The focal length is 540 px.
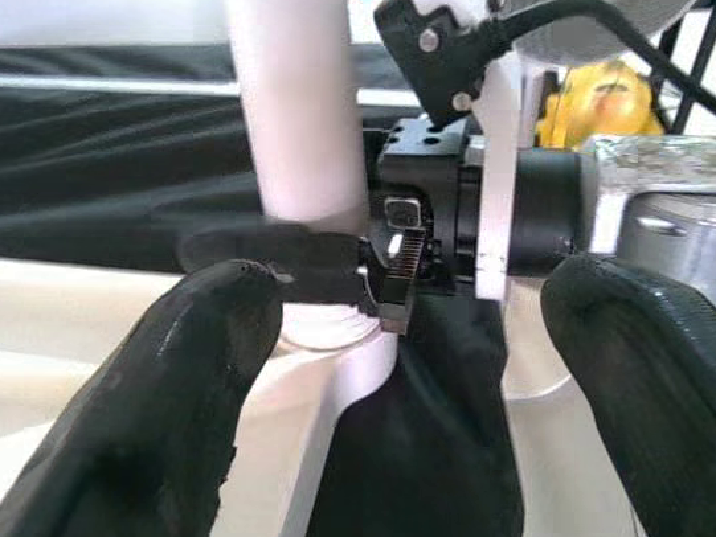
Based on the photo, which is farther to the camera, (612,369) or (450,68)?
(450,68)

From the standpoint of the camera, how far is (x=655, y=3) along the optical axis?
446 millimetres

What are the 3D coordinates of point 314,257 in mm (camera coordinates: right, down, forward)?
(-15, -4, 185)

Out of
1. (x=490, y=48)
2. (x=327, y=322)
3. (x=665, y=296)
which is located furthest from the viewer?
(x=327, y=322)

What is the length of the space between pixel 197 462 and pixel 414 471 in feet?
0.619

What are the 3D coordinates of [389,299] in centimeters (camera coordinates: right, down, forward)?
(1.0, 1.0, 17.7)

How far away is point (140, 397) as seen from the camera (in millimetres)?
62

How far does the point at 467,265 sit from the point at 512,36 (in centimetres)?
8.0

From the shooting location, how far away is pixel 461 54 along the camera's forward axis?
157mm

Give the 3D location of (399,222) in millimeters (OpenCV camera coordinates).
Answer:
(15, -17, 193)

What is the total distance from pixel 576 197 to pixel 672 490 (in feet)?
0.420

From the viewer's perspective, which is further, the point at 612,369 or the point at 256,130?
the point at 256,130

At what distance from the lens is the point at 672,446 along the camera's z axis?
0.064 metres

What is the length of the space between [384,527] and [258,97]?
0.179 meters

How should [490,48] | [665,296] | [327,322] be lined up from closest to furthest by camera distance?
1. [665,296]
2. [490,48]
3. [327,322]

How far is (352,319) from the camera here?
224 millimetres

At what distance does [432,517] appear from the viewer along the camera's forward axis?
225 mm

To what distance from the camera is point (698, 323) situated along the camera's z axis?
6.6 centimetres

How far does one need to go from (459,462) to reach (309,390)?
0.250ft

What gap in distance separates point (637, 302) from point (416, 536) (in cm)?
18.1

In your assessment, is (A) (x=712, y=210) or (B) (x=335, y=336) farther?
(B) (x=335, y=336)

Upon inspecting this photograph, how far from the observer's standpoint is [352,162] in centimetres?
19.7

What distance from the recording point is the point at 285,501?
0.208 m
